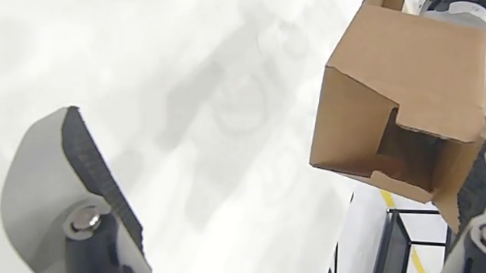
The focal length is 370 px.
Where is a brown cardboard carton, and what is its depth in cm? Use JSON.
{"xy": [395, 60], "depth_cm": 19.2}
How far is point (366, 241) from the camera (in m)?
2.093
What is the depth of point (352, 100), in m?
0.197
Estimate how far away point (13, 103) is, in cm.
18.8
